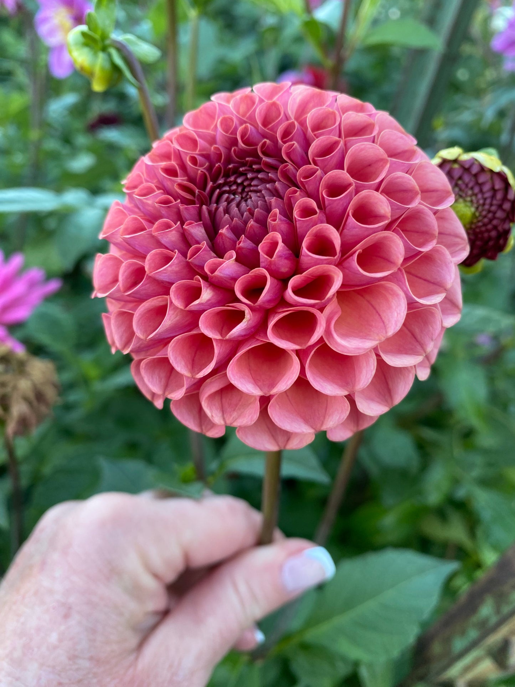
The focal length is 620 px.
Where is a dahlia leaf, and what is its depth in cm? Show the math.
Pixel: (375, 604)
Opposite edges: (285, 642), (451, 561)
Size in the image = sqrt((451 - 285)^2 + (642 - 561)^2) = 185 px
Real size ≈ 7.7 cm
Distance = focal length * real size / size in the image = 620 * 7.7 / 185 = 25.8 cm
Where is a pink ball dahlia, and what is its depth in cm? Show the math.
Pixel: (283, 264)
Opposite edges: (143, 391), (415, 146)
Size in the image = sqrt((415 - 143)^2 + (391 - 146)^2) = 366 px
Real size ≈ 9.5 cm
Distance = focal length * real size / size in the image = 620 * 9.5 / 366 = 16.1 cm
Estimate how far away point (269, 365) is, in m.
0.16
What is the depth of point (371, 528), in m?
0.35
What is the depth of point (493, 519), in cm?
31.1
